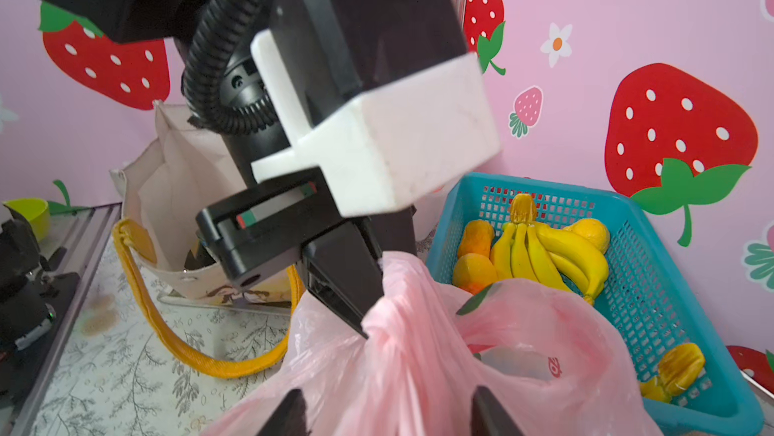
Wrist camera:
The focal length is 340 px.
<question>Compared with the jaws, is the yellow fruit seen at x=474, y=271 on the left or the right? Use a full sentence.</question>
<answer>The lateral correction needed for the yellow fruit seen at x=474, y=271 is to the right.</answer>
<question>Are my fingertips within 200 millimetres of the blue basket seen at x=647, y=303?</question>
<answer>no</answer>
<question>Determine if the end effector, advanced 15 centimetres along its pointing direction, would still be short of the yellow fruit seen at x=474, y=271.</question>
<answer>yes</answer>
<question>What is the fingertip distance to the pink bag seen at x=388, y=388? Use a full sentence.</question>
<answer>The separation between the fingertips and the pink bag seen at x=388, y=388 measures 7 millimetres.</answer>
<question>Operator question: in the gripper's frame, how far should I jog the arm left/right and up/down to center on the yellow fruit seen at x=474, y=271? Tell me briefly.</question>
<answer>It's 113 millimetres right and 159 millimetres down.</answer>
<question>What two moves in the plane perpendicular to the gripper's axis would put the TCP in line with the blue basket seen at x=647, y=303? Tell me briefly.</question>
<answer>Move the gripper 296 millimetres right and 163 millimetres down.</answer>
